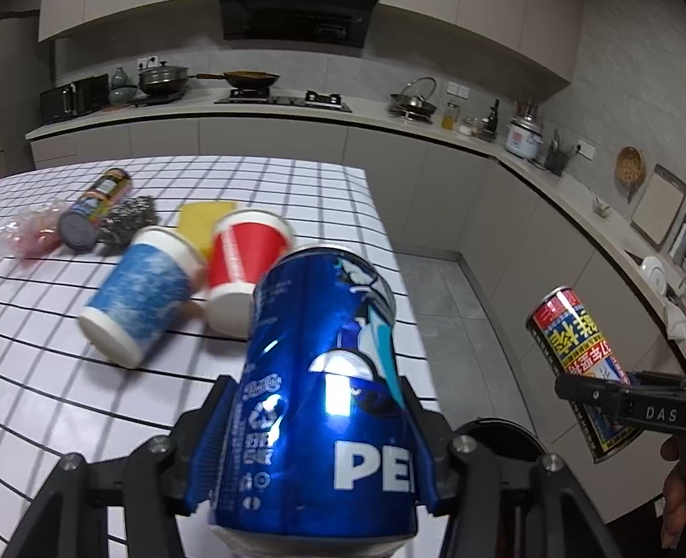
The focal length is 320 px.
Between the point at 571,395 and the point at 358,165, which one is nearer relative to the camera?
the point at 571,395

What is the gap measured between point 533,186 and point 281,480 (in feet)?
5.40

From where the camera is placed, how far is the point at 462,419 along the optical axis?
115.6 centimetres

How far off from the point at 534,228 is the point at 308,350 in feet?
5.05

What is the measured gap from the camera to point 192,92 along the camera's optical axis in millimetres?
1699

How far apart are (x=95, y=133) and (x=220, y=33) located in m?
0.99

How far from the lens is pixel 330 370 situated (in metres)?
0.09

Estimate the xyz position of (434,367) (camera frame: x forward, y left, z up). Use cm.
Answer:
(135.3, -41.6, -38.8)

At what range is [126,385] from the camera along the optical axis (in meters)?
0.17

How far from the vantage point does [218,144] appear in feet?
4.85

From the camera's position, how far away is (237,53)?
62.83 inches

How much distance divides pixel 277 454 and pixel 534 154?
218.4cm

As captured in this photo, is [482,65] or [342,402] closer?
[342,402]

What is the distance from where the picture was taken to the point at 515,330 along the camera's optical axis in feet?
4.64

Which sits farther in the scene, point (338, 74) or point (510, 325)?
point (338, 74)

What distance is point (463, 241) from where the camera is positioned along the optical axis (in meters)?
1.97

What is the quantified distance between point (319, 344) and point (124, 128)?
1900 mm

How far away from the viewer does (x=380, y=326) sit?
0.11 metres

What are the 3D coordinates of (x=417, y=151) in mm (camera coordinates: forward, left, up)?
(1592, -409, 685)

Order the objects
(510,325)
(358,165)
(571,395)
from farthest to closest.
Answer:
(358,165) > (510,325) > (571,395)

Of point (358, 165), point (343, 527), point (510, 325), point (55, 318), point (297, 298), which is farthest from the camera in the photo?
point (358, 165)

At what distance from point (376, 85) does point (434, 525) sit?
220.9 centimetres

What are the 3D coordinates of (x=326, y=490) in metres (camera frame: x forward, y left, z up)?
(0.063, 0.003, -0.049)
